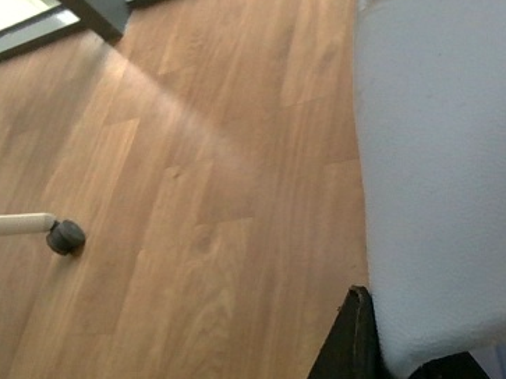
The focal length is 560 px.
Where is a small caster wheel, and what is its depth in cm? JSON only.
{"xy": [66, 237], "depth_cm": 95.6}
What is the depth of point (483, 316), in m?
0.072
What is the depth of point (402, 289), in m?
0.079
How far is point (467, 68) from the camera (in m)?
0.084
